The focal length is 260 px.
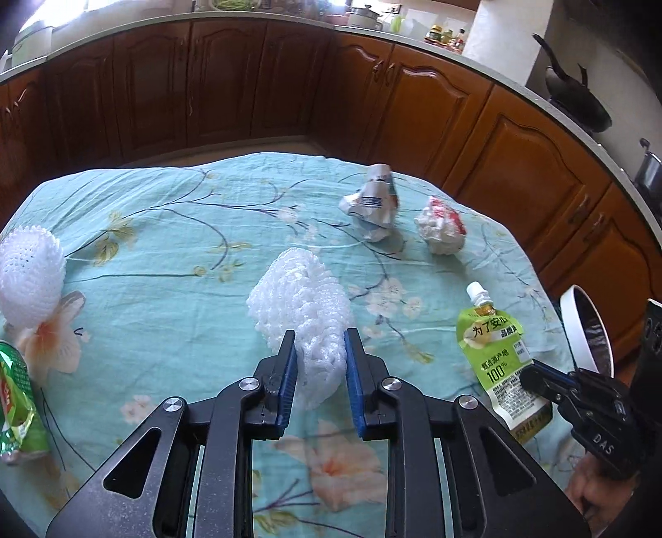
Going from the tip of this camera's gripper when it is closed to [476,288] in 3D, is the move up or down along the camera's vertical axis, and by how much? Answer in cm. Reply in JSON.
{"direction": "up", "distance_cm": 2.0}

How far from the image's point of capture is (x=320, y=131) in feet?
4.19

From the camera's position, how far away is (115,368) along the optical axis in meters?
0.12

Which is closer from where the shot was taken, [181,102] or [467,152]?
[467,152]

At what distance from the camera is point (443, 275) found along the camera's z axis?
0.25 meters

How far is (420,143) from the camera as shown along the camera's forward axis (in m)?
0.81

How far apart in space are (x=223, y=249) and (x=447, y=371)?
211 millimetres

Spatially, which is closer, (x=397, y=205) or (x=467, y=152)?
(x=397, y=205)

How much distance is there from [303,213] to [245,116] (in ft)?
3.89

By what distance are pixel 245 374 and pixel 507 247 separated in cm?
39.1

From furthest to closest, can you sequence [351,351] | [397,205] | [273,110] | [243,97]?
[273,110] > [243,97] > [397,205] > [351,351]

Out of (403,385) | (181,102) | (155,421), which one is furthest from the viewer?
(181,102)

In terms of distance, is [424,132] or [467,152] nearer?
[467,152]

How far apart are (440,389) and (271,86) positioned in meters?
1.39

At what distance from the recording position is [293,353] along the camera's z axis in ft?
0.33

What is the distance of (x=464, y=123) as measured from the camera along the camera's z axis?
2.070 ft

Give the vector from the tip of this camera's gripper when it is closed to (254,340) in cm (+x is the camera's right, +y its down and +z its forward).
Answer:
(-4.2, 1.1, 3.3)

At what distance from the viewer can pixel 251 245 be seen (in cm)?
21.4

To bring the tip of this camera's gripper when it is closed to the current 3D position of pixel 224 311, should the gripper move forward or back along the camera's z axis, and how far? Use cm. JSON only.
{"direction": "forward", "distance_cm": 4.1}

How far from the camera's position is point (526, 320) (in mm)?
234

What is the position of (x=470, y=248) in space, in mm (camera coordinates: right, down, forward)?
(198, -31, 291)

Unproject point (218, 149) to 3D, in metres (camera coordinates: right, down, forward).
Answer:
(-0.527, -0.647, 1.169)

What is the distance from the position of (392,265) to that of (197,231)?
0.18m

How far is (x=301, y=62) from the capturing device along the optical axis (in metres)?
0.98

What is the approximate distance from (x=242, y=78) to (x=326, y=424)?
133.6 centimetres

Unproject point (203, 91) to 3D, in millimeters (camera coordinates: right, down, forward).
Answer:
(-533, -837, 878)

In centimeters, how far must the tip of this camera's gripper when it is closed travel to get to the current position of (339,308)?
1.9
